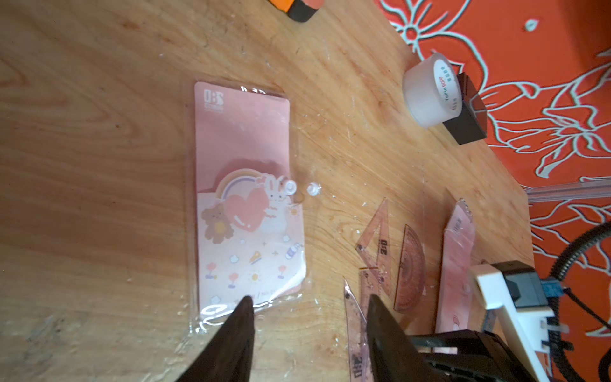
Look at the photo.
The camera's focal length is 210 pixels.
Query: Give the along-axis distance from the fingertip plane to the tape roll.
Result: Around 273 mm
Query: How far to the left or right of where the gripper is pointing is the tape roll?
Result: 178 mm to the right
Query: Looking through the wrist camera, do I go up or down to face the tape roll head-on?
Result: Up
